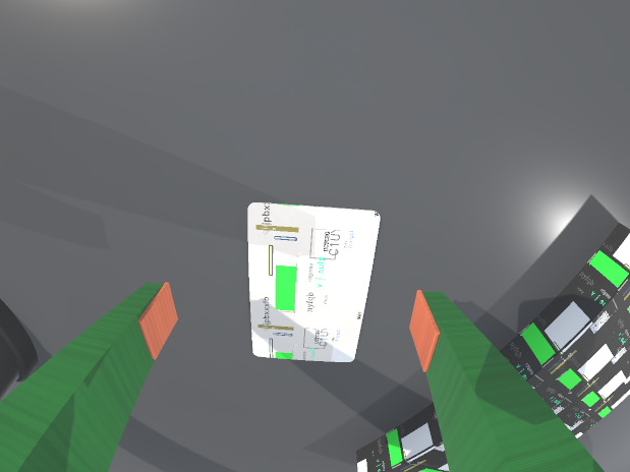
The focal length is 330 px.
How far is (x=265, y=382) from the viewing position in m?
0.18

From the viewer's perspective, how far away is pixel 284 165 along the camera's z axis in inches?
4.85

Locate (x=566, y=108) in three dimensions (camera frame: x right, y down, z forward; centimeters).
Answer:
(11.2, -5.7, 10.8)

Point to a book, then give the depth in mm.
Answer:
(553, 356), 132 mm

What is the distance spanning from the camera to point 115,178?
0.12 metres

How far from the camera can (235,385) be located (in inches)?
6.99

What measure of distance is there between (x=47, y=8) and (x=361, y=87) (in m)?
0.15

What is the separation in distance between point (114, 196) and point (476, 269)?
172 mm

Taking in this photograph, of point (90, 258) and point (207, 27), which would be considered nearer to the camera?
point (207, 27)

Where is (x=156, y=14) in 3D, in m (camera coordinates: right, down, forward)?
(-0.062, -0.086, 0.096)

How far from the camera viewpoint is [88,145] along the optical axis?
118 millimetres

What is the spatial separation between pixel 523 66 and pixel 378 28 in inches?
2.48

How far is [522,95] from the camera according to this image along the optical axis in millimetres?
108

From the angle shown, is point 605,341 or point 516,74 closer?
point 516,74

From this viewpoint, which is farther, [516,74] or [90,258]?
[90,258]

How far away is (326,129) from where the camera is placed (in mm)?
117

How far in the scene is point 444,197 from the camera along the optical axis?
128 mm

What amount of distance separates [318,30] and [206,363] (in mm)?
175

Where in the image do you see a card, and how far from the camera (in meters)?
(308,279), 0.144 meters
